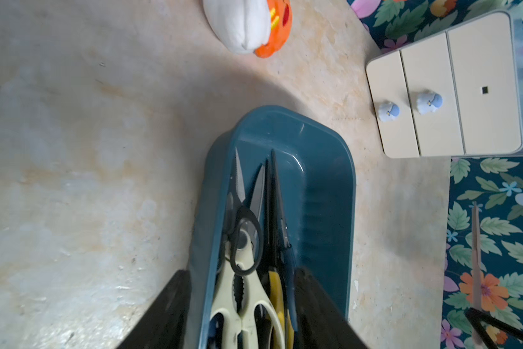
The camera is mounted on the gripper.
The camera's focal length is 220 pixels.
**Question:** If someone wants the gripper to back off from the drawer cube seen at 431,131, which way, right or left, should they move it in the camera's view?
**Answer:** left

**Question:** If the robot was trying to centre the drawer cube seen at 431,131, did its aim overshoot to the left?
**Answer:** yes

